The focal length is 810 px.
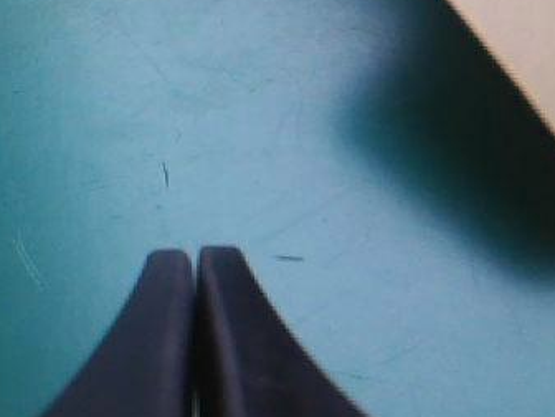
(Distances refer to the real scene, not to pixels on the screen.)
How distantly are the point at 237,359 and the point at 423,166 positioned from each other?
0.22 m

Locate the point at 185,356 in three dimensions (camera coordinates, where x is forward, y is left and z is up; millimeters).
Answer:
(92, 10, -16)

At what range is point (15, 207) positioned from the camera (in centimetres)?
27.4

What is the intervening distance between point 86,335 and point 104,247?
0.095ft

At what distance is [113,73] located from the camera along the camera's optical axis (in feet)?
0.97

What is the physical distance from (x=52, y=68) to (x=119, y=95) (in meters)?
0.03

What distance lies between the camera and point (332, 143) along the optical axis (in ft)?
0.97

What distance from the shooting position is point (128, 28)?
1.001 ft

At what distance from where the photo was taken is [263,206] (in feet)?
0.93

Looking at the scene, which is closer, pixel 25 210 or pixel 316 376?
pixel 316 376

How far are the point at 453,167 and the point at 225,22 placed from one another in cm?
10.0

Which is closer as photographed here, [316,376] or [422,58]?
[316,376]

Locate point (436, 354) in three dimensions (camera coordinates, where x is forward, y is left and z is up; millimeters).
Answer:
(273, -49, -45)

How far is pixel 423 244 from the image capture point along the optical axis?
286mm

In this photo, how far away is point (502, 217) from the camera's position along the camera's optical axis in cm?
29.3

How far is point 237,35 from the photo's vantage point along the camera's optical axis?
0.31 meters

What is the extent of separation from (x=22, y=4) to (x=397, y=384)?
0.19 meters

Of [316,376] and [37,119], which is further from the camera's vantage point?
[37,119]

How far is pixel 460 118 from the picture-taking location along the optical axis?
1.003 feet

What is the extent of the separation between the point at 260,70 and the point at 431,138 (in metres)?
0.07

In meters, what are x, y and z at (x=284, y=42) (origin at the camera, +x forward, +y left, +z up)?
(0.310, -0.003, 0.064)
